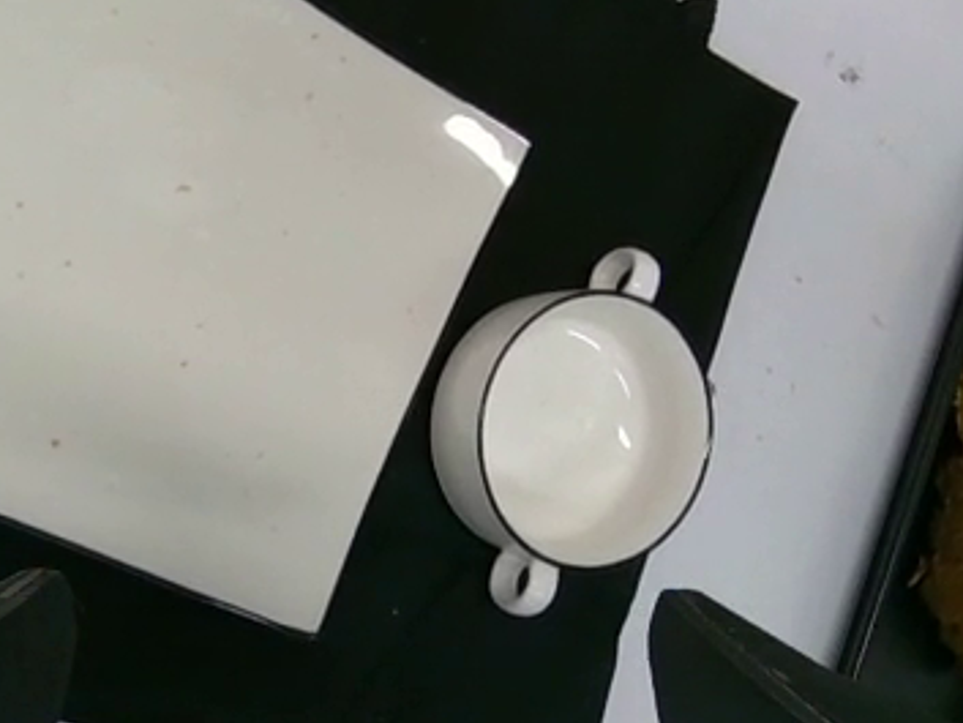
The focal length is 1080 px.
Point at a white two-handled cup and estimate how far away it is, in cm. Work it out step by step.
Location: (571, 432)
Edges: (445, 493), (705, 373)
Apparent size = √((705 - 445)² + (493 - 373)²) = 286 px
Actual size ≈ 11.3 cm
Depth = focal length × actual size / apparent size = 1080 × 11.3 / 286 = 42.7 cm
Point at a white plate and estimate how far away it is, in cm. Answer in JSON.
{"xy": [145, 233], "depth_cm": 37.4}
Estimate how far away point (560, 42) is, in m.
0.435
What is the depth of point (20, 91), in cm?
35.2
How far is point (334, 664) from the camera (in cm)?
42.2
